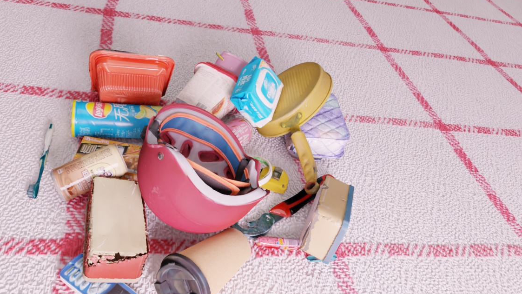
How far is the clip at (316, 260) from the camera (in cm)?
73.2
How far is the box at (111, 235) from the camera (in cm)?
64.6
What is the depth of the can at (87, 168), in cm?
72.0
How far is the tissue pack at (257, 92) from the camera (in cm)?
88.9
